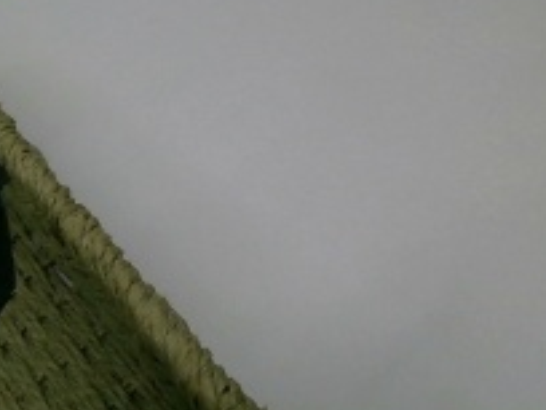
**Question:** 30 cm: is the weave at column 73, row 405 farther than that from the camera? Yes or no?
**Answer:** no

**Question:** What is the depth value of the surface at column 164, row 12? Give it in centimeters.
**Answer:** approximately 37.3 cm

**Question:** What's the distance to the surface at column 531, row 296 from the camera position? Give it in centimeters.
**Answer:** approximately 22.0 cm

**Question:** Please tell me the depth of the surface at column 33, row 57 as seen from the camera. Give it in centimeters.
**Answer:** approximately 35.1 cm

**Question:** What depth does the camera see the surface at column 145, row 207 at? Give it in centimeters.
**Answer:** approximately 26.1 cm

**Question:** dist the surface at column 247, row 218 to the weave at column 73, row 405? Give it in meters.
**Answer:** approximately 0.100 m

